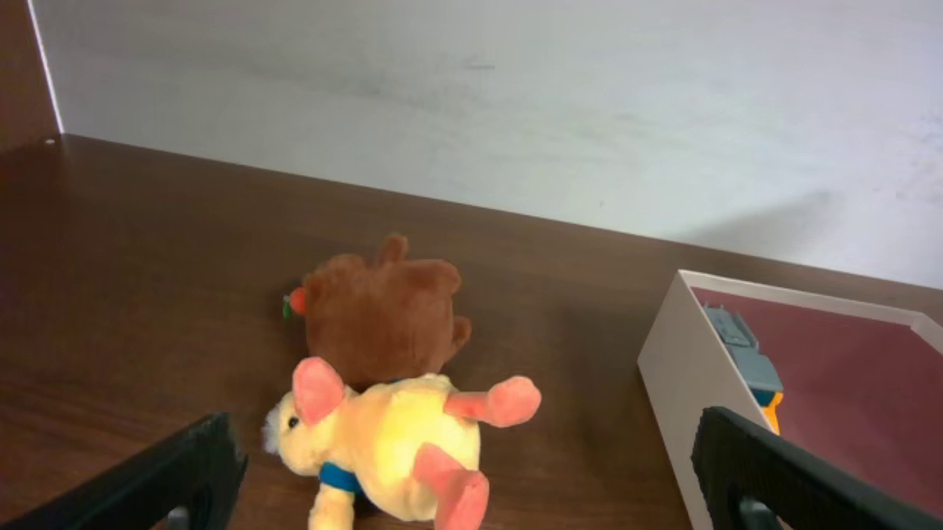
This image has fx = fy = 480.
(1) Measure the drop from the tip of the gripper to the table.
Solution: 17 centimeters
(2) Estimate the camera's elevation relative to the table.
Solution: 25 centimeters
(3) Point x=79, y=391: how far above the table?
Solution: 0 centimeters
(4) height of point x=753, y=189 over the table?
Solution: 9 centimeters
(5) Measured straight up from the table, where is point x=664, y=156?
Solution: 11 centimeters
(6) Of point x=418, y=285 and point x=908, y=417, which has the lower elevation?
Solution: Point x=908, y=417
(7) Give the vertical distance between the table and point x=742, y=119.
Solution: 17 centimeters
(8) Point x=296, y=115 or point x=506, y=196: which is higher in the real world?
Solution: Point x=296, y=115
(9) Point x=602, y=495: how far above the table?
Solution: 0 centimeters
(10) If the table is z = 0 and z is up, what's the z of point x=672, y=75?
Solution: 20 centimeters
